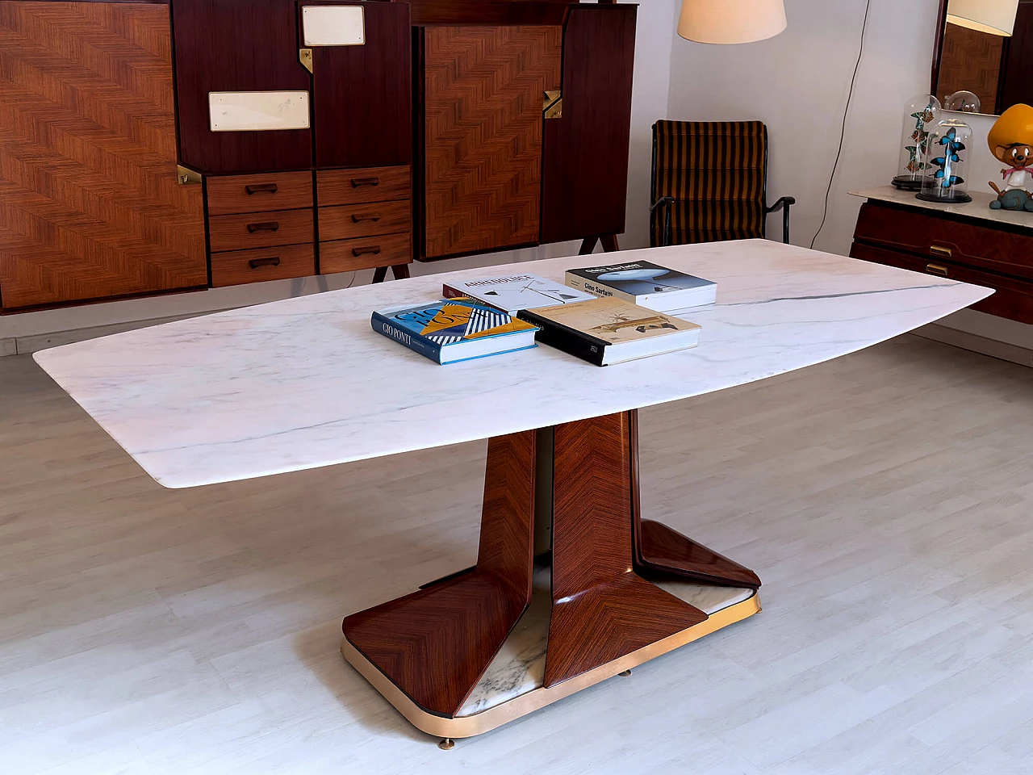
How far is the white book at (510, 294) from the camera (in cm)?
209.2
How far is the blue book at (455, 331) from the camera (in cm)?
181.7
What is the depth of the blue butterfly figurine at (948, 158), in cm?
390.0
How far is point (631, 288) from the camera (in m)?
2.137
